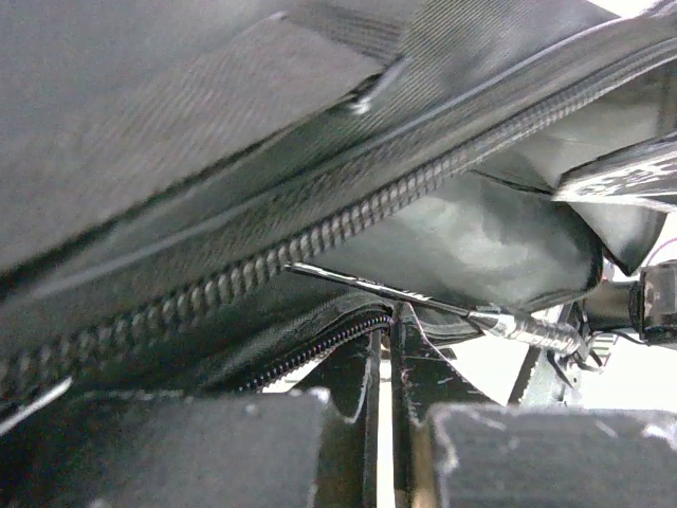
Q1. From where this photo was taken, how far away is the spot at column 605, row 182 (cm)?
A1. about 12.6 centimeters

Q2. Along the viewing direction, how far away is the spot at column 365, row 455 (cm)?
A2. about 4.8 centimeters

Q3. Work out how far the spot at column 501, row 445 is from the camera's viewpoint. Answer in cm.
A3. about 3.0 centimeters

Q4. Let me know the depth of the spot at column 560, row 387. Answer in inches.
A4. about 19.2 inches

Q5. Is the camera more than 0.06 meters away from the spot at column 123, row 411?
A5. nope

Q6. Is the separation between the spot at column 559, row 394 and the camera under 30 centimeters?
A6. nope

